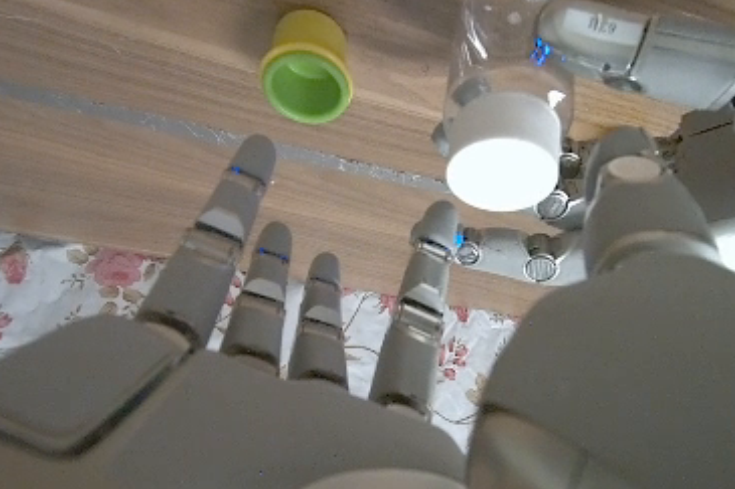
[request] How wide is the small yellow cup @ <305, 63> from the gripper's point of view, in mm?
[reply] It measures about 47 millimetres.
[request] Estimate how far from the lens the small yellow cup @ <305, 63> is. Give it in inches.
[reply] Close to 10.1 inches.
